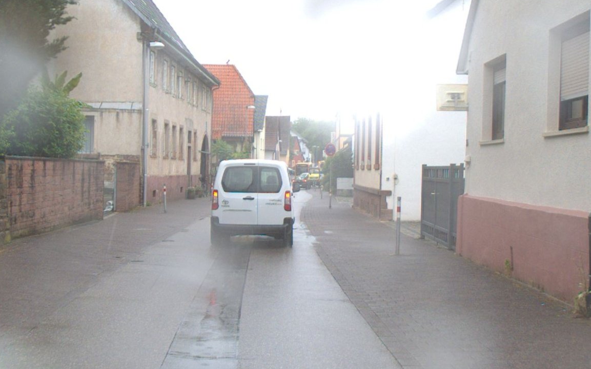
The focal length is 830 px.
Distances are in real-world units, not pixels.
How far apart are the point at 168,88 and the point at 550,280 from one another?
30312 millimetres

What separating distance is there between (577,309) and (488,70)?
20.5 ft

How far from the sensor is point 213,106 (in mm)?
54349

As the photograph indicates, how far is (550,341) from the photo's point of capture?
7.71 metres

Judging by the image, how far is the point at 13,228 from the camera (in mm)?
14734

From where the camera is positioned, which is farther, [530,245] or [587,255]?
[530,245]

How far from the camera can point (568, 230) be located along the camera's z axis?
10.0m

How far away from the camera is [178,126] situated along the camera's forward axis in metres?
41.2

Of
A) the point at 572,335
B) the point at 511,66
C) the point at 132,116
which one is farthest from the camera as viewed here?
the point at 132,116

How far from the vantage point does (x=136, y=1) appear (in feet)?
134

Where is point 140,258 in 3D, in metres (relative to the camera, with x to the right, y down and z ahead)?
(-2.73, 1.23, 14.40)

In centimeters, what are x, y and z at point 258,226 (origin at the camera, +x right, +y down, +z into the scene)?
(-76, 83, 1700)

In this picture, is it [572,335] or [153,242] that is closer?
[572,335]

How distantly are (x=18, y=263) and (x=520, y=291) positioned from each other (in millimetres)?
7124

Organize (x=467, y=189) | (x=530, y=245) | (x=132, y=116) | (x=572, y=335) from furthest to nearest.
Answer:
1. (x=132, y=116)
2. (x=467, y=189)
3. (x=530, y=245)
4. (x=572, y=335)

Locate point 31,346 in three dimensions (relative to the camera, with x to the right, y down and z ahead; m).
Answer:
(-2.26, 1.31, 6.98)

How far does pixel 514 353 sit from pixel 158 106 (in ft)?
99.7

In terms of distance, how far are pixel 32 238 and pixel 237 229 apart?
4063 millimetres

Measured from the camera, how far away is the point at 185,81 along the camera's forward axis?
43.5 metres

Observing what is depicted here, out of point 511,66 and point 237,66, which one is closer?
point 511,66

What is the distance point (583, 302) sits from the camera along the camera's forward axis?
911cm

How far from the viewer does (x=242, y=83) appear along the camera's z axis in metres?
67.9

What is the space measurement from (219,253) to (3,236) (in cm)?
456
